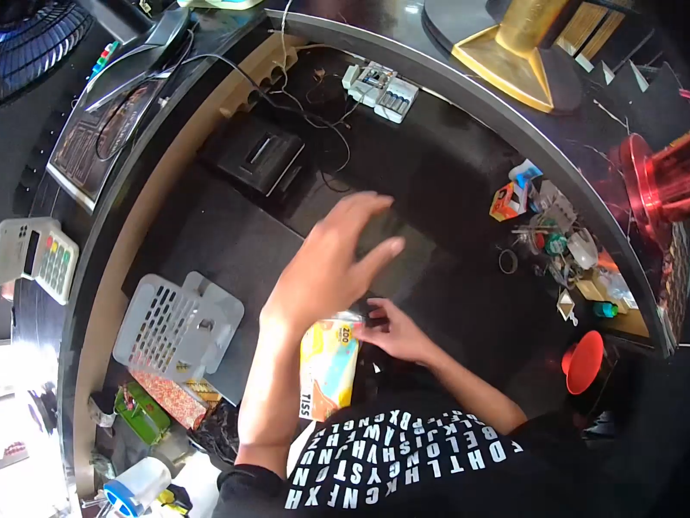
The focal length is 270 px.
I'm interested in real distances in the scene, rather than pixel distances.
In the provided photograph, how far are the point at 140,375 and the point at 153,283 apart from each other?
0.405 m

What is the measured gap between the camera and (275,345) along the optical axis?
0.222 metres

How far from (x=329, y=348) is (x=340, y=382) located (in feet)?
0.207

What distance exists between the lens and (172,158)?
1.469 ft

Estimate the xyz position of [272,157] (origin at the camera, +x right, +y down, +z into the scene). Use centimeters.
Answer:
(-12.3, -17.8, 42.6)

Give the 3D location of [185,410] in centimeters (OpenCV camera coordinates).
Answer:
(-35.7, 34.5, 44.7)

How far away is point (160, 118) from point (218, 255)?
25.9 cm

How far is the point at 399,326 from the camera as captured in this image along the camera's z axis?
40.1 cm

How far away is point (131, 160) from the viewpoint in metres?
0.221

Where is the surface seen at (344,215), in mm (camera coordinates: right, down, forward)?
(0, -38, 232)

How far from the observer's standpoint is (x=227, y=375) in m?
0.420

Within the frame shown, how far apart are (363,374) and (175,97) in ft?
1.772

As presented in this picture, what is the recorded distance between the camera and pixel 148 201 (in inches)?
17.43

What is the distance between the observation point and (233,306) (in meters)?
0.397

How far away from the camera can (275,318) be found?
21.9 cm

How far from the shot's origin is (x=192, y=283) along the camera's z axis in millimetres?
413
